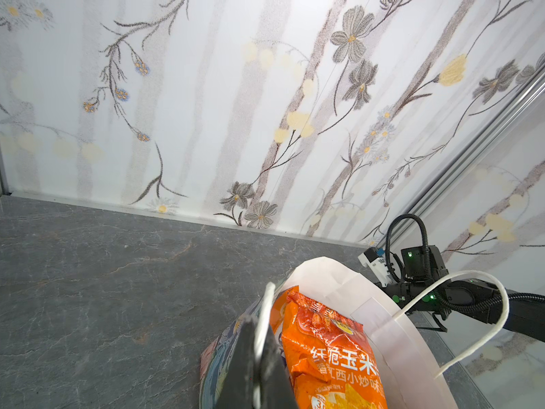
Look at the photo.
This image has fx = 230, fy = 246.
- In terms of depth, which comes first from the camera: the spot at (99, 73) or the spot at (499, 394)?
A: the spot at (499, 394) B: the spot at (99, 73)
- B
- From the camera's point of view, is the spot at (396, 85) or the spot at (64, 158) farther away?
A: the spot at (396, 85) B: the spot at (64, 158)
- A
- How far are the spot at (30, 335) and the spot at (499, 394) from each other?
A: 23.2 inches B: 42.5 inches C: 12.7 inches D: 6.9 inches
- B
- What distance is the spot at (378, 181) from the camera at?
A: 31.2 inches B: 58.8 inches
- A
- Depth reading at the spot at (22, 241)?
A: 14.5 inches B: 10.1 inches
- A
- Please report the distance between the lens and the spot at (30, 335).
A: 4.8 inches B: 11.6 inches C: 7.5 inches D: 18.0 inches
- B
